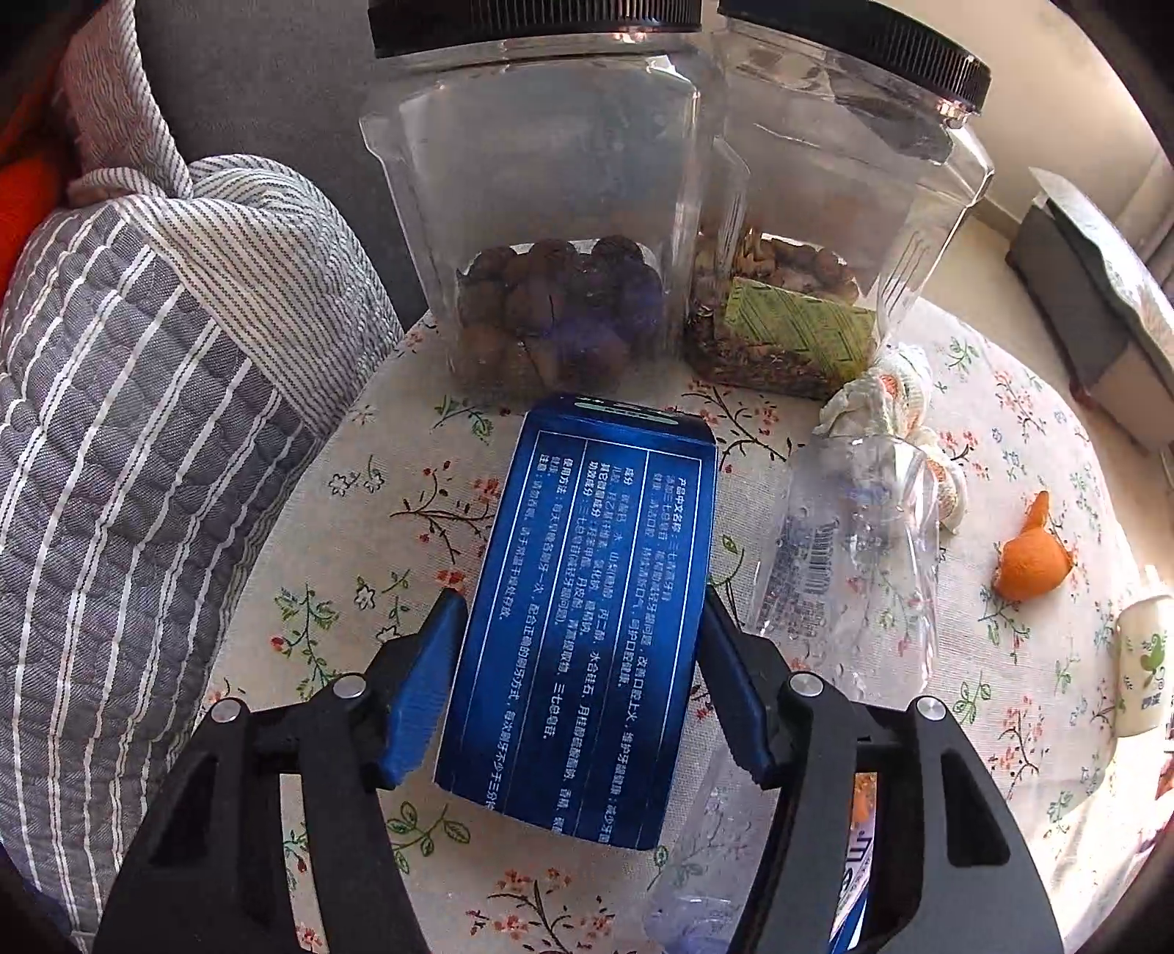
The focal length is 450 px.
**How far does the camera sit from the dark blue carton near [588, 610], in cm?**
10.2

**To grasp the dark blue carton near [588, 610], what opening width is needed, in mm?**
53

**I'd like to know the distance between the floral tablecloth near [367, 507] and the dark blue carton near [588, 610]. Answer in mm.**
100

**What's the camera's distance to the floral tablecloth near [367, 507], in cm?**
15.7

